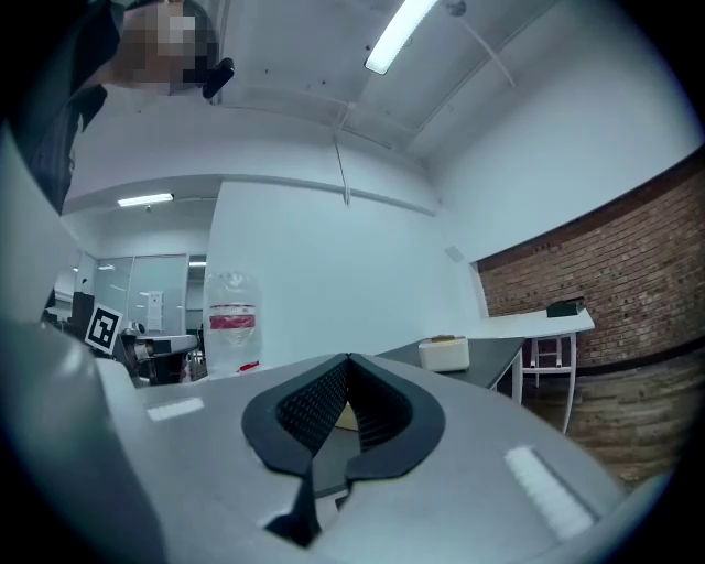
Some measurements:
### From this vantage point, how far off is the spot at (304, 169)?
4.0 feet.

### Find the distance between the cream box near (443, 351) and the camera.
1.9 feet.

### How far off is the spot at (483, 154) from the cream box near (443, 351)?
7.1 feet.

### Depth estimate for the spot at (381, 302), please.
4.1 feet.

### What's the z-distance of the spot at (247, 334) from the camera?
2.0 feet.

### What's the distance from my viewpoint to the spot at (380, 130)?
5.6 feet.

